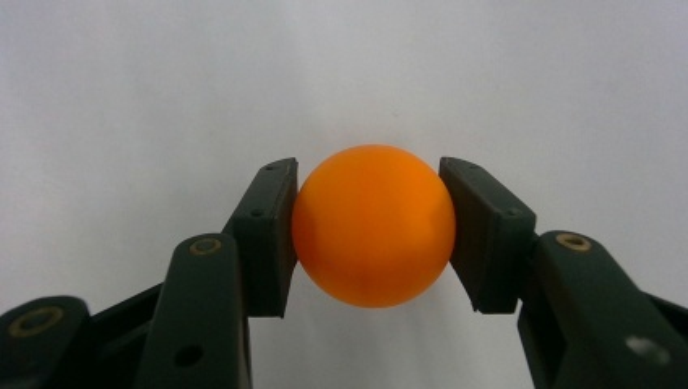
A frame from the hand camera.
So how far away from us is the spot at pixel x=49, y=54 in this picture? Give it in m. 0.139 metres
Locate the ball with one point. x=374, y=224
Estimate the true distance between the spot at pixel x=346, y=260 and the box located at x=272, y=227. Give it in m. not in frame
